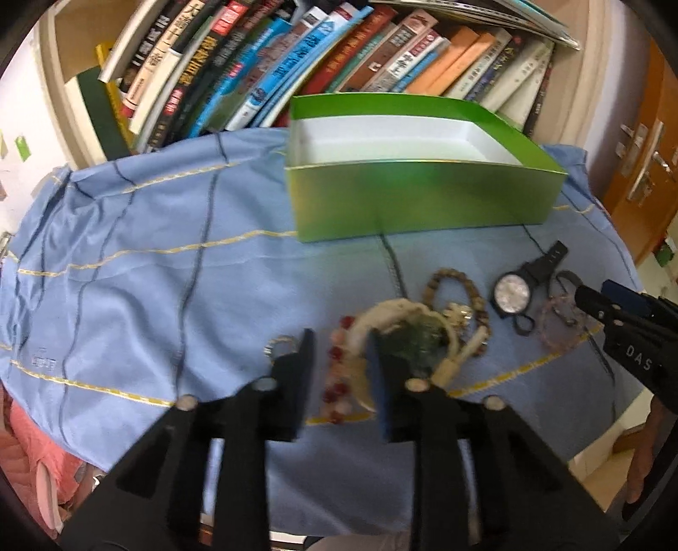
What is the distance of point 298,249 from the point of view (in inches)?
8.55

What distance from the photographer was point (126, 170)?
26.3 cm

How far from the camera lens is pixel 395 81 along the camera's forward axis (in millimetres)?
284

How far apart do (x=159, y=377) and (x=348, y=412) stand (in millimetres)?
133

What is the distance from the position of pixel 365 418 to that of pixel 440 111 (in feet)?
1.288

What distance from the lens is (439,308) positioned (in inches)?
7.12

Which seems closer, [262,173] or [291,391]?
[291,391]

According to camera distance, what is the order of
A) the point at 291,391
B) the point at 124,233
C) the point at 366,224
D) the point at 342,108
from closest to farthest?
the point at 291,391 < the point at 366,224 < the point at 124,233 < the point at 342,108

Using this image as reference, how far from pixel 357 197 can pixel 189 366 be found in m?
0.171

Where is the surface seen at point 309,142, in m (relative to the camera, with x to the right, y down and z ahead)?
(-0.042, -0.180, 0.336)

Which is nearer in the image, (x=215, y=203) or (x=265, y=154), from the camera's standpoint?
(x=215, y=203)

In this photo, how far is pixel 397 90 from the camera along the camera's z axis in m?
0.301

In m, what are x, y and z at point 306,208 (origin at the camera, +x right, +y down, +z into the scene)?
(-0.025, -0.046, 0.189)

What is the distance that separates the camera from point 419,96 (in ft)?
0.966

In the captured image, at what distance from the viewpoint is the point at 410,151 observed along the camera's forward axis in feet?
1.064

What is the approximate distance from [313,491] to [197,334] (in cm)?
13.1

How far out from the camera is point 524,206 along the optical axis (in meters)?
0.210
